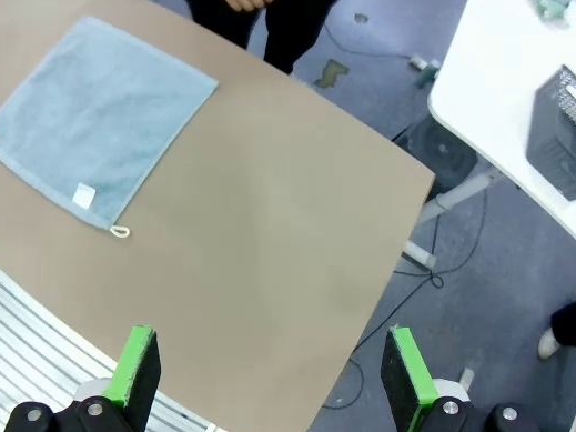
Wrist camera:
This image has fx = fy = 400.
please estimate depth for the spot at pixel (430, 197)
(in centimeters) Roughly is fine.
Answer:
145
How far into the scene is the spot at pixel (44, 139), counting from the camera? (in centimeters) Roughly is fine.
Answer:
61
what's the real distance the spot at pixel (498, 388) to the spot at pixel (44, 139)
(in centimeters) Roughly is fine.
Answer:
201
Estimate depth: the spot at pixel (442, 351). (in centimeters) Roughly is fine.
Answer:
161
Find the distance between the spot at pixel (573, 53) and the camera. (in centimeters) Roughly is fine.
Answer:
110
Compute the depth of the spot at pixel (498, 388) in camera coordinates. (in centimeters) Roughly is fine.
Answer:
162
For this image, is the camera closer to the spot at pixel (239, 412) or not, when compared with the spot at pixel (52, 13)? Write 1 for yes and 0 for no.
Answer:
1
